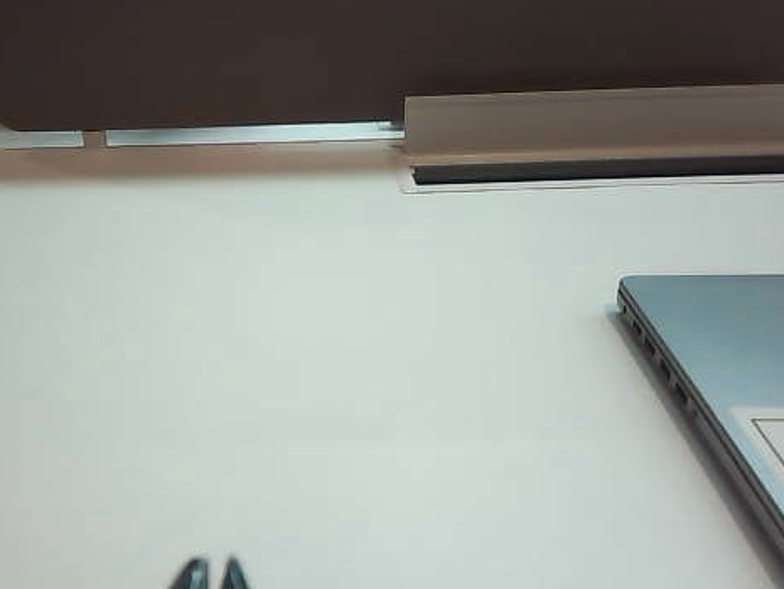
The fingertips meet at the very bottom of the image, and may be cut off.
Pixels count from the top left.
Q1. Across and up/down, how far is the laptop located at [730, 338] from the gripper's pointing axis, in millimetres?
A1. The gripper should go 236 mm right and 140 mm down.

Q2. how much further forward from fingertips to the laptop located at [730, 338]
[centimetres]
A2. It's 27.2 cm.

